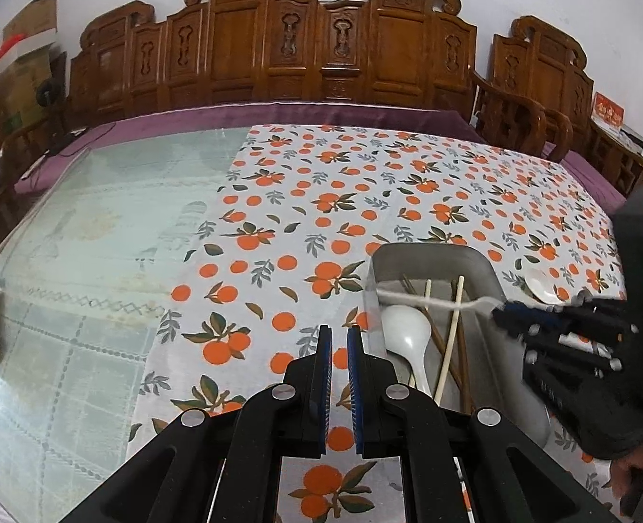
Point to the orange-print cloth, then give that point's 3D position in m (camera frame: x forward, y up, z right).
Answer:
(322, 204), at (0.397, 0.078, 0.001)

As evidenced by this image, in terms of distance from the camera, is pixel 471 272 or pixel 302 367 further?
pixel 471 272

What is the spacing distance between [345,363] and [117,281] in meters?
0.287

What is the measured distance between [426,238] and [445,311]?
114 millimetres

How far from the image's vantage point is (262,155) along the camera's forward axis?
1.634 ft

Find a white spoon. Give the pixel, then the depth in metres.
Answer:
[406, 333], 0.233 metres

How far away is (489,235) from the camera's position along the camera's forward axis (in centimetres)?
36.6

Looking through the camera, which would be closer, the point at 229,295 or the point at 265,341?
the point at 265,341

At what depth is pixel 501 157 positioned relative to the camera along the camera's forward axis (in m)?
0.564

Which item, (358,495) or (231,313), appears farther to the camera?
(231,313)

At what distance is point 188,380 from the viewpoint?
22.4 cm

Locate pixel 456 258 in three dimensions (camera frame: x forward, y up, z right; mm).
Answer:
(276, 3, 137)

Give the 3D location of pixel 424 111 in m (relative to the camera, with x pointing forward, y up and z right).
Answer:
(1.053, 0.624, 0.419)

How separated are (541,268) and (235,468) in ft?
1.395

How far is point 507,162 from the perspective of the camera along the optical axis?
21.79 inches

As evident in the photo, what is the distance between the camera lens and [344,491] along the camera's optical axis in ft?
0.548

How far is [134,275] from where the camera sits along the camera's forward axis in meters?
0.307

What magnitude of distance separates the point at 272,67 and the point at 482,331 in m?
1.237

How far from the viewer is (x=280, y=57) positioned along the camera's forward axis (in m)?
1.011

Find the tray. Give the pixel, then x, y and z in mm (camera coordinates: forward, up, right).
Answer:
(432, 254), at (277, 7, 109)
